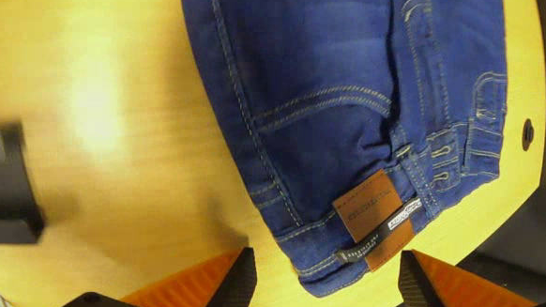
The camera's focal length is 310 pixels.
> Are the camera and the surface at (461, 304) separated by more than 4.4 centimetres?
Yes.
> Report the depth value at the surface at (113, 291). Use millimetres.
128
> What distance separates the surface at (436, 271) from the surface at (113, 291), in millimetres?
158
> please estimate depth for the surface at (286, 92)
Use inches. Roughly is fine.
5
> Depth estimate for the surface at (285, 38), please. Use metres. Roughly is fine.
0.13
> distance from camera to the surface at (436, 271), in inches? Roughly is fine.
4
